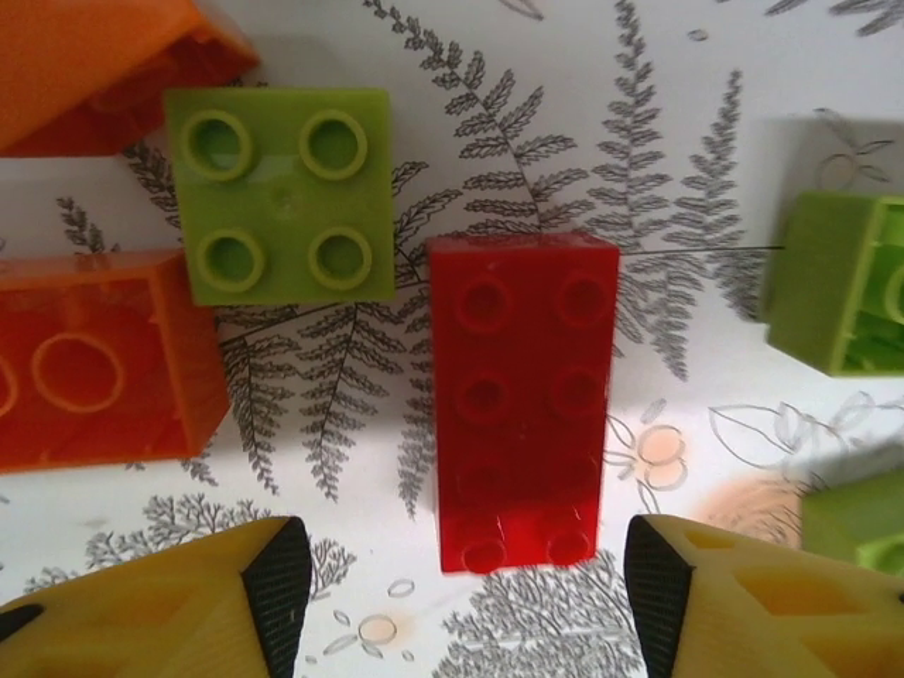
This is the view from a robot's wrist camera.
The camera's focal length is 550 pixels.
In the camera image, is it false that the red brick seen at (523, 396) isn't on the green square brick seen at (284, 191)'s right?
yes

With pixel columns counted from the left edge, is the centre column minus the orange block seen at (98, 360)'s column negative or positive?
positive

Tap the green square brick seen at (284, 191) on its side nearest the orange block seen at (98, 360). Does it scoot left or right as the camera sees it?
right

